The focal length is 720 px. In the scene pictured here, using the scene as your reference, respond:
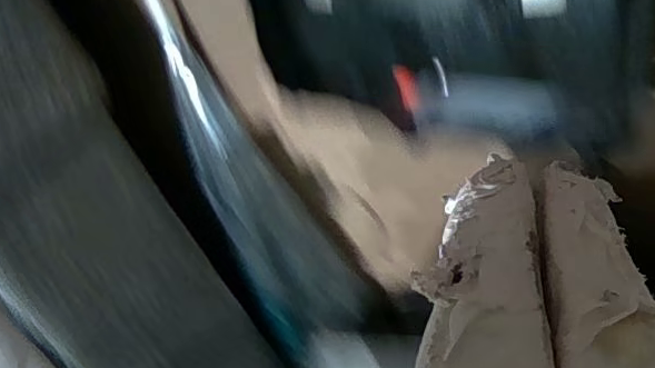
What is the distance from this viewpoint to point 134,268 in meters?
0.89

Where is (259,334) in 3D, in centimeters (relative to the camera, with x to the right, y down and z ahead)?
(-8.8, 20.4, 100.3)

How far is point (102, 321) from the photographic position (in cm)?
86.3

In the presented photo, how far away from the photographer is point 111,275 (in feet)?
2.88

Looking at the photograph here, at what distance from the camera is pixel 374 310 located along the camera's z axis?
3.187 ft

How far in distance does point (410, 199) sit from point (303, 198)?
0.17 metres

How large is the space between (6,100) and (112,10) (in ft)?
0.58

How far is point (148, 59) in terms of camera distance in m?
0.91

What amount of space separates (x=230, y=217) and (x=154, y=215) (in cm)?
9.3

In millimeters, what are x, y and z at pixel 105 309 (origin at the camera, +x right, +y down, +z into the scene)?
(-244, 143, 866)

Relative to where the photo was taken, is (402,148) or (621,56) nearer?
(621,56)

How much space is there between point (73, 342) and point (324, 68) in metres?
0.46

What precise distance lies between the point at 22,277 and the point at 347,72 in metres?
0.45

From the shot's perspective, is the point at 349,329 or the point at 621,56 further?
the point at 349,329

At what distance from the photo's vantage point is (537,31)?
449 millimetres

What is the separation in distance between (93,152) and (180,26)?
0.573ft

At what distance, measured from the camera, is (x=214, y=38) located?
0.89m

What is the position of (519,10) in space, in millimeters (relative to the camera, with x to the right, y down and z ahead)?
(122, -110, 448)

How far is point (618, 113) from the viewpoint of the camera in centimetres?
44.2

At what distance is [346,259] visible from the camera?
0.95 m

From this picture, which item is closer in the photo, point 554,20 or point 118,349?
point 554,20
